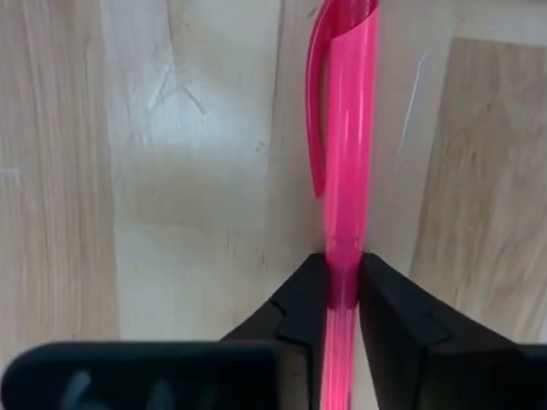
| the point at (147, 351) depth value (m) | 0.037 |
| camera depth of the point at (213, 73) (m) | 0.086 |
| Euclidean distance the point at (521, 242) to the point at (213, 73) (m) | 0.090 |
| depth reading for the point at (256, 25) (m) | 0.082 |
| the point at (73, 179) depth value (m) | 0.096 |
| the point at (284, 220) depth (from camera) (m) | 0.095 |
